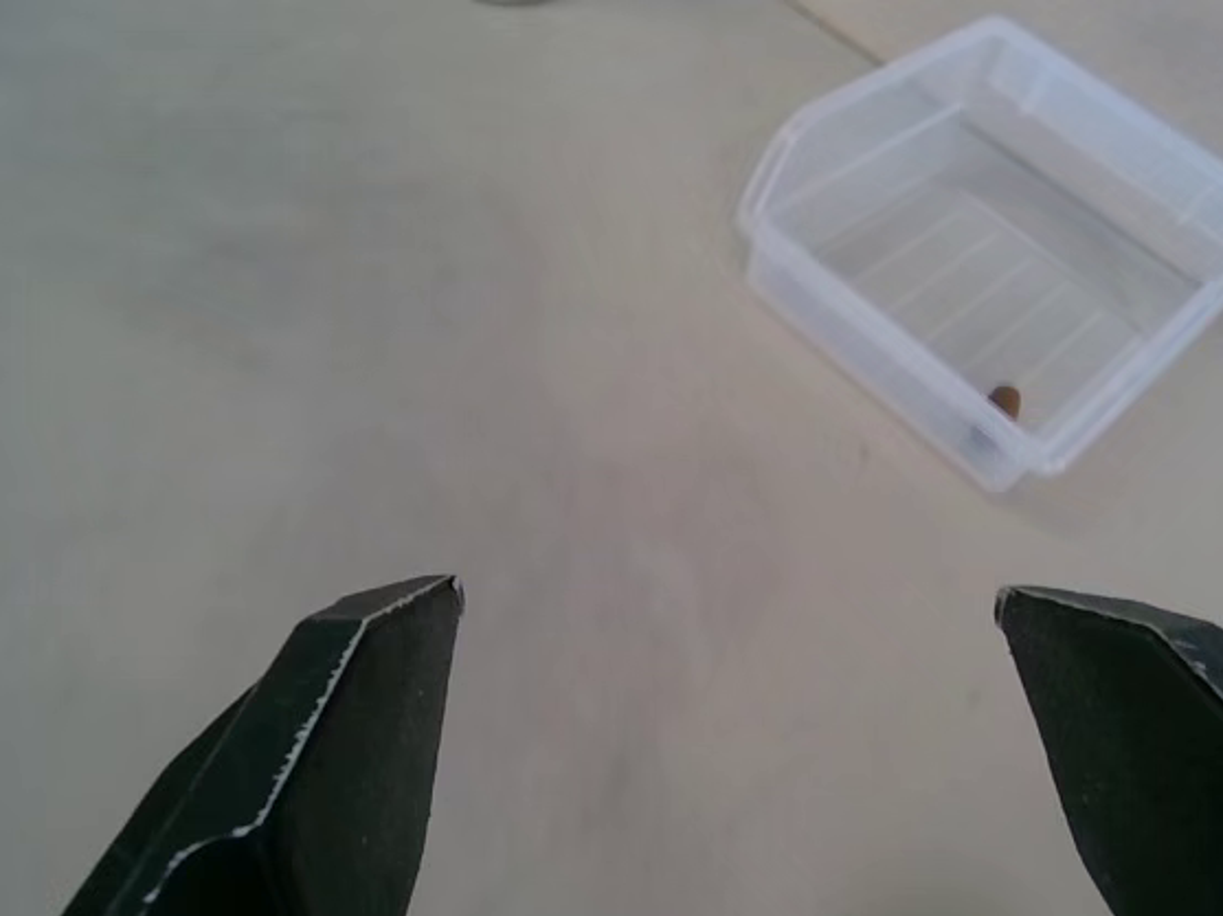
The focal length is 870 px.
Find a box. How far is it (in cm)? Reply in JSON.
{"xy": [1013, 236], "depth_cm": 27.8}
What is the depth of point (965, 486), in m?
0.221
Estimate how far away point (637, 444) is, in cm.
21.0
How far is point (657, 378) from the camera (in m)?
0.221
